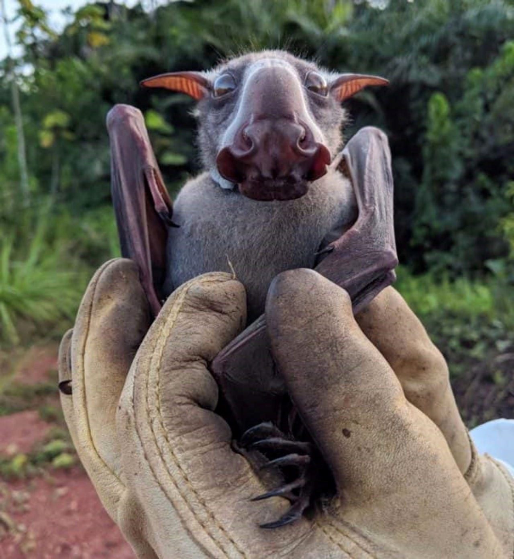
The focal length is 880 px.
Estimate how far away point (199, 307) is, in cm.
36.0
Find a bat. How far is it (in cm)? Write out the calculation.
Location: (258, 208)
Endpoints: (261, 54), (271, 524)
Span in the image = √((271 − 261)² + (524 − 54)²) = 470 px
True span ≈ 22.0 cm
Distance from the camera = focal length × true span ÷ span in the image = 880 × 22.0 ÷ 470 = 41.2 cm
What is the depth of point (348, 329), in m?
0.341
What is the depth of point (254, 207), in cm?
42.0
